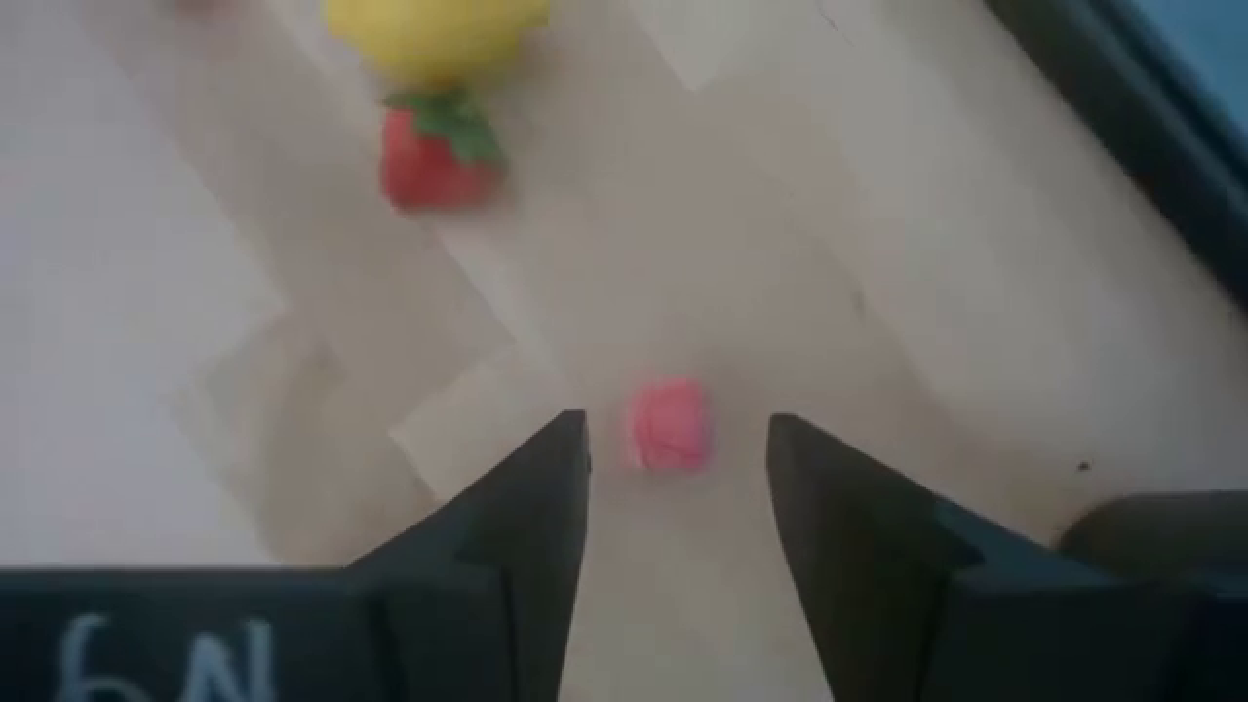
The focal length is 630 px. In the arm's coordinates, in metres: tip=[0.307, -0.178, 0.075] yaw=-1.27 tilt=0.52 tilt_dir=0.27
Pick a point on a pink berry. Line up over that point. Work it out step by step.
Pink berry: at (667, 424)
Spot straight below the gripper: (652, 455)
Error right in the image ~ 0.005 m
Error up in the image ~ 0.009 m
Image right, in the arm's axes = (cos(yaw), sin(yaw)) = (cos(-1.27), sin(-1.27)) = (0.296, -0.955)
Image up, in the arm's axes = (-sin(yaw), cos(yaw)) = (0.955, 0.296)
Move = error right * image right + error up * image up = 0.005 * (0.296, -0.955) + 0.009 * (0.955, 0.296) = (0.010, -0.002) m
New position = tip + move = (0.307, -0.178) + (0.010, -0.002) = (0.317, -0.180) m
Distance to move = sqrt(0.010**2 + (-0.002)**2) = 0.010 m
Lined up to begin with (within 0.02 m)? 0.010 < 0.02, so yes
